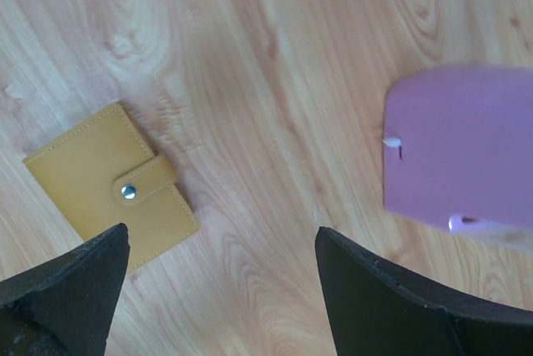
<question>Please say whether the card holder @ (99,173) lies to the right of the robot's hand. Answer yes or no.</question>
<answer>no</answer>
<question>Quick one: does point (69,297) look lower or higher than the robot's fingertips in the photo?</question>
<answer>Point (69,297) is lower in the photo.</answer>
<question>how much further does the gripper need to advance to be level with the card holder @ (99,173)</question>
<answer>7.5 cm ahead.</answer>
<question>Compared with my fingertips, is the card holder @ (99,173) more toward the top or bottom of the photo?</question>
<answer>The card holder @ (99,173) is nearer the top of the photo than the fingertips.</answer>
